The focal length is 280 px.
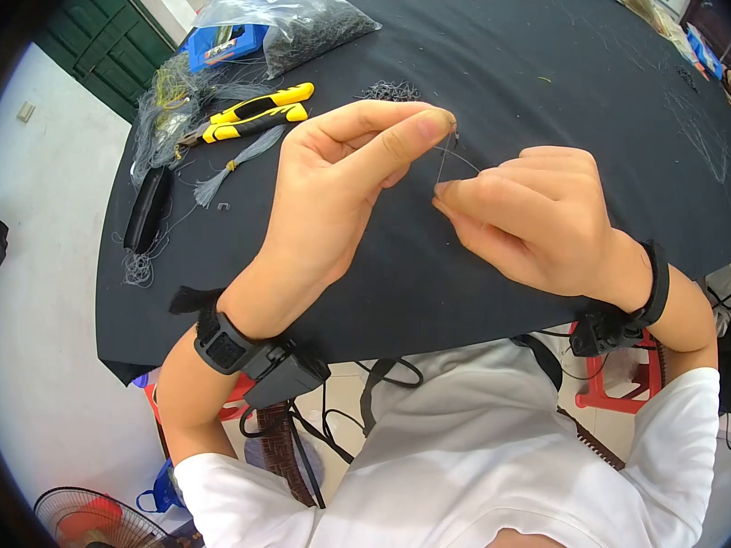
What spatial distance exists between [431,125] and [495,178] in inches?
1.55

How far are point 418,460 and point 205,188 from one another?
0.340 metres

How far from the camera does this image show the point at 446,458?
19.1 centimetres

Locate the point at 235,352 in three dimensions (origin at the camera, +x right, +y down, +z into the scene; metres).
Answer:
(-0.080, 0.047, 0.152)

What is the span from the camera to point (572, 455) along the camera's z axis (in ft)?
0.481

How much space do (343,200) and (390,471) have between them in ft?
0.725

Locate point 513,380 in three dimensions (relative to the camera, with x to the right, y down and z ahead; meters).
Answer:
(0.182, 0.134, 0.294)

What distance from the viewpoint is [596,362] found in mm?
646

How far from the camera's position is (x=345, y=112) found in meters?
0.120

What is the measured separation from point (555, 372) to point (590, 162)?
1.152 ft

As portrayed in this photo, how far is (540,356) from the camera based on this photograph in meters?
0.328

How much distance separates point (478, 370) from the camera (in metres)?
0.305

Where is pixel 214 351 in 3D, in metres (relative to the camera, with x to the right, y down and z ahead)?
(-0.093, 0.046, 0.148)

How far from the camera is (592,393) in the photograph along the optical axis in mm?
660

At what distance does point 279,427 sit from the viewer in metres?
0.276

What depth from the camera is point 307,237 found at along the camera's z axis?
0.397 feet

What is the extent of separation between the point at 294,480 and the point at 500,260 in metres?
0.307
